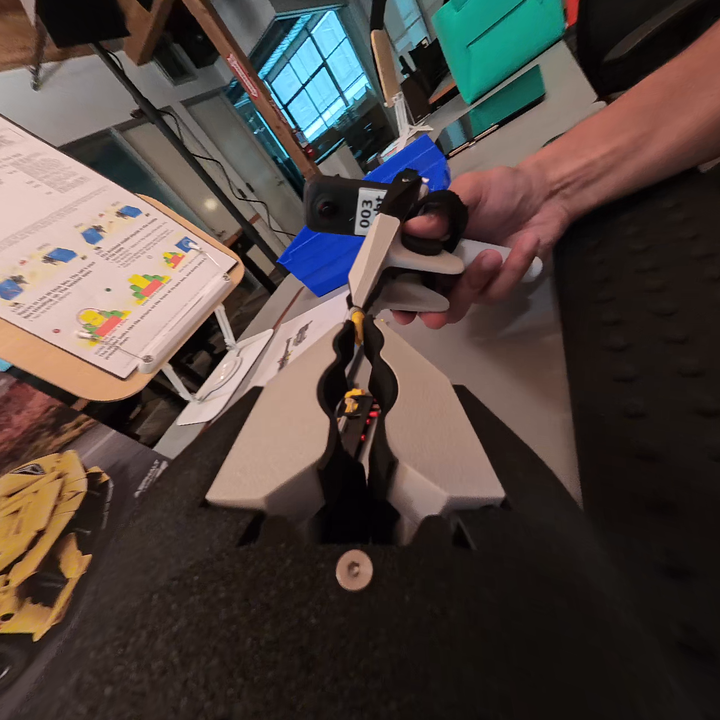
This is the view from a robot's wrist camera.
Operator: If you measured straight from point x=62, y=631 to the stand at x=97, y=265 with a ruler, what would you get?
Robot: 44.9 centimeters.
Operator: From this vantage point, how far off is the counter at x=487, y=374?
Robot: 23.7 centimeters.
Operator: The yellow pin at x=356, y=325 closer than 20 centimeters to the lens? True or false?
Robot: True.
